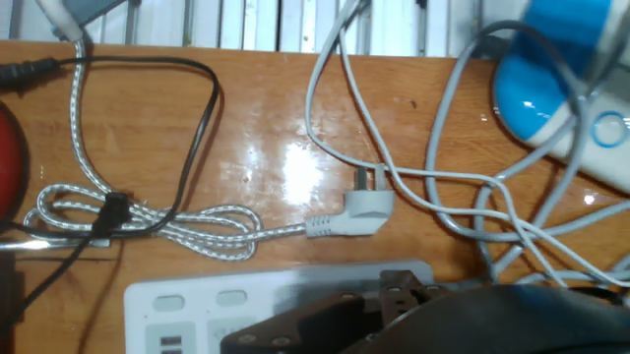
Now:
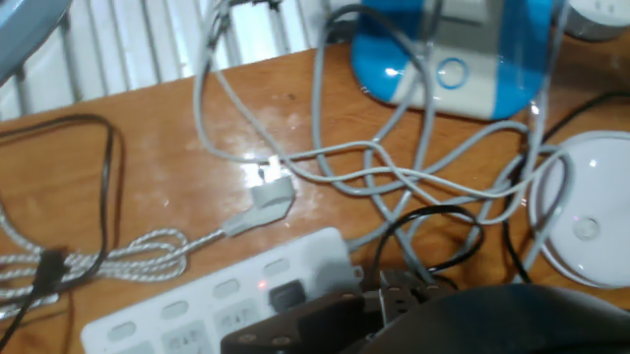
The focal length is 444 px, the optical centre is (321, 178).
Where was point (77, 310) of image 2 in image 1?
[124, 262]
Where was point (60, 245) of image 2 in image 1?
[127, 190]
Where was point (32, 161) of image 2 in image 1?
[125, 95]
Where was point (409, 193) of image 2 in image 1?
[520, 250]
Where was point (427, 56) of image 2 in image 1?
[590, 102]
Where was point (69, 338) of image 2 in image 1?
[108, 289]
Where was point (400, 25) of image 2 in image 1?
[565, 57]
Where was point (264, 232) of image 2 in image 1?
[345, 243]
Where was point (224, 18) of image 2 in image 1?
[366, 0]
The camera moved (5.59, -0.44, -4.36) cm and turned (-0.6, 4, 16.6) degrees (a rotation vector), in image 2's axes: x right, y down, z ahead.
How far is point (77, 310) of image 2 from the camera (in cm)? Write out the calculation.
Same point in image 1: (124, 262)
Lens distortion: small
Corrected for the turn = (124, 262) rotated by (0.6, -4, -16.6) degrees = (120, 319)
Disparity in x = 120 - 77 = 43 px
Pixels from centre = 120 - 321 = -201 px
Depth = (focal length * move right - pixels from centre * move ahead) / disparity = (444 * 5.59 - (-201) * (-4.36)) / 43 = (2481.96 - 876.36) / 43 = 1605.6 / 43 = 37.3 cm
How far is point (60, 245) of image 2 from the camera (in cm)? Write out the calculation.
Same point in image 1: (127, 190)
Lens distortion: small
Corrected for the turn = (127, 190) rotated by (0.6, -4, -16.6) degrees = (101, 247)
Disparity in x = 101 - 60 = 41 px
Pixels from centre = 101 - 321 = -220 px
Depth = (focal length * move right - pixels from centre * move ahead) / disparity = (444 * 5.59 - (-220) * (-4.36)) / 41 = (2481.96 - 959.2) / 41 = 1522.76 / 41 = 37.1 cm
